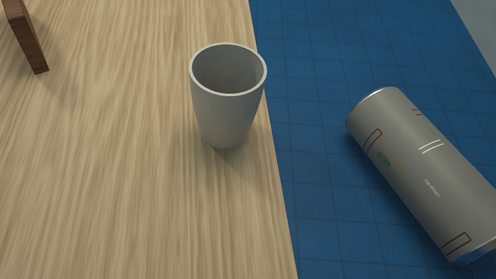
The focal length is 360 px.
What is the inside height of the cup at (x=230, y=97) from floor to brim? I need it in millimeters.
68 millimeters
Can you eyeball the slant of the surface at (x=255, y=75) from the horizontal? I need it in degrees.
87°
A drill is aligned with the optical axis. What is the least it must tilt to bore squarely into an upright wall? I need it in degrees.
53°
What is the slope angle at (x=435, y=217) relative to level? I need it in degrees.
75°
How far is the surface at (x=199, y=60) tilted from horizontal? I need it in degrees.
89°
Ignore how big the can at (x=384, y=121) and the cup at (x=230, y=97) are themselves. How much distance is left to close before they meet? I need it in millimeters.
76 millimeters
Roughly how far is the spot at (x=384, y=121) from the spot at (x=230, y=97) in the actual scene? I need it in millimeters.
122 millimeters
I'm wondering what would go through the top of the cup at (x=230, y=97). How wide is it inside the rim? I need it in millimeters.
53 millimeters
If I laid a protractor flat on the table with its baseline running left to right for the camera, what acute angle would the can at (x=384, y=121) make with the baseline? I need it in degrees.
65°
